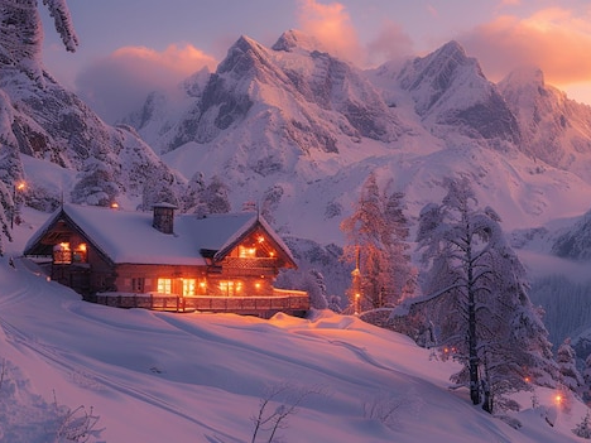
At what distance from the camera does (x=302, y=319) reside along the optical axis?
1488 inches

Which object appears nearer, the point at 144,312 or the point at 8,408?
the point at 8,408

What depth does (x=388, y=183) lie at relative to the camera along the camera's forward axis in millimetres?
54054

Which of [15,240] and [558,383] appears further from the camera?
[15,240]

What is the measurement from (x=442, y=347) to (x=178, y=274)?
18763 millimetres

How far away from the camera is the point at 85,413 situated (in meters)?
8.59

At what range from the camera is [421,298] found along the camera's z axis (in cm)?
2381

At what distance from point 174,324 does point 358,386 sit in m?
9.56

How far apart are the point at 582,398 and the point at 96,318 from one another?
1786 inches

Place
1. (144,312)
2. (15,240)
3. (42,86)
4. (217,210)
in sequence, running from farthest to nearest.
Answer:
(217,210) → (15,240) → (144,312) → (42,86)

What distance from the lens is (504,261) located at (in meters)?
23.0

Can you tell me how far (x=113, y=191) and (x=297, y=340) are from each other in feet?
125

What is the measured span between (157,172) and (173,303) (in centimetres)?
3662

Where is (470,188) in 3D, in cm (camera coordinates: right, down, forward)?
(650, -122, 2360)

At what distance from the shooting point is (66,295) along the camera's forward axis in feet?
109

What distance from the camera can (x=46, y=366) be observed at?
37.5 feet

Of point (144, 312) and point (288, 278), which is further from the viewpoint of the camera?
point (288, 278)

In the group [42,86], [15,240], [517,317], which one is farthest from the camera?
[15,240]

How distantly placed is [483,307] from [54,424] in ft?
59.1

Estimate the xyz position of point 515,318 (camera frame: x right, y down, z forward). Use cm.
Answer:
(775, 342, 2227)

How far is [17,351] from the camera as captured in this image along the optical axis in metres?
10.9

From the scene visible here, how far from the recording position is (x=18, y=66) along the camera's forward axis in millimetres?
11100

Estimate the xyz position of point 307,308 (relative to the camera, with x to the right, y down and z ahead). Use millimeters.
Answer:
(763, 5470, 40218)
